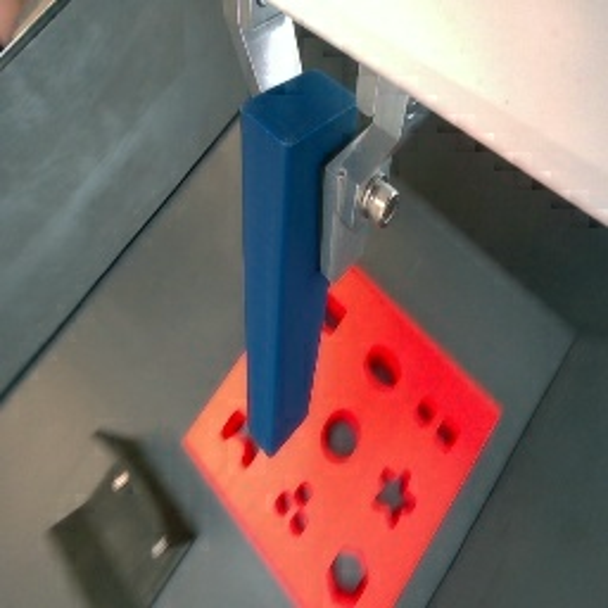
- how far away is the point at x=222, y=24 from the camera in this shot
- About 20.8 inches
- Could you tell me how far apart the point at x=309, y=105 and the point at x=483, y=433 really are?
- About 13.0 inches
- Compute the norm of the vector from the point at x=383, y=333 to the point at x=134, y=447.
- About 11.9 inches
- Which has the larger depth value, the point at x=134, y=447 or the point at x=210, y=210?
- The point at x=210, y=210
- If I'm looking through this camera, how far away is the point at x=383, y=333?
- About 15.5 inches
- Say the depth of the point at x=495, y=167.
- About 15.4 inches
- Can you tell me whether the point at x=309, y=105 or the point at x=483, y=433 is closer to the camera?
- The point at x=309, y=105
